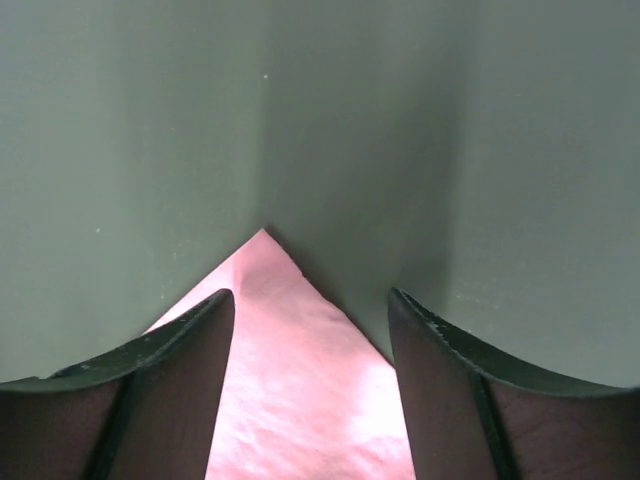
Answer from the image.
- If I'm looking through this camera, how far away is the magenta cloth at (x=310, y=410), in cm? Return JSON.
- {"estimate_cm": 17.4}
